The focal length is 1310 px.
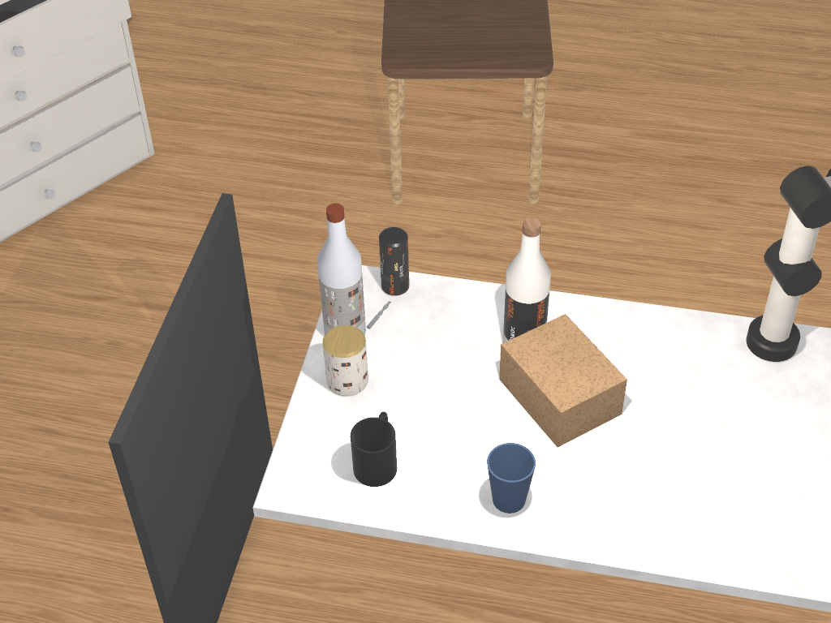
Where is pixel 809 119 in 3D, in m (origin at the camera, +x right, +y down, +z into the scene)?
(1.167, -0.568, 3.890)

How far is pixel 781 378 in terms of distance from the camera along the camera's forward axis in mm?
2310

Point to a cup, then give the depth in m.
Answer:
(511, 470), 2.132 m

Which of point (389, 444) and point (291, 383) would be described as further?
point (291, 383)

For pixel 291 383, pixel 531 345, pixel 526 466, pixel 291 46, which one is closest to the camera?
pixel 526 466

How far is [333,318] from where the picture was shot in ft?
7.638

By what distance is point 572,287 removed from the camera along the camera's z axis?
343.4 centimetres

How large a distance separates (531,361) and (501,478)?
0.212 m

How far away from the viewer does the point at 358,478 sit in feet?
7.115

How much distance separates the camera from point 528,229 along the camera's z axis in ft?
7.035

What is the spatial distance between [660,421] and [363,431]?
1.681 feet

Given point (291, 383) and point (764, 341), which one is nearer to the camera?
point (764, 341)

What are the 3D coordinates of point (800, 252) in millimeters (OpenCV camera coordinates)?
(633, -97, 2160)

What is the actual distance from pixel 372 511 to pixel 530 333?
0.413 meters

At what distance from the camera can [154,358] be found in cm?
219.2

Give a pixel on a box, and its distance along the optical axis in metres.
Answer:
[561, 380], 2.192 metres

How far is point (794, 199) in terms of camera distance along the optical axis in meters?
2.088

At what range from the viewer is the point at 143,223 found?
3.630 metres

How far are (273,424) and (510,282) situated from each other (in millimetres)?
1091
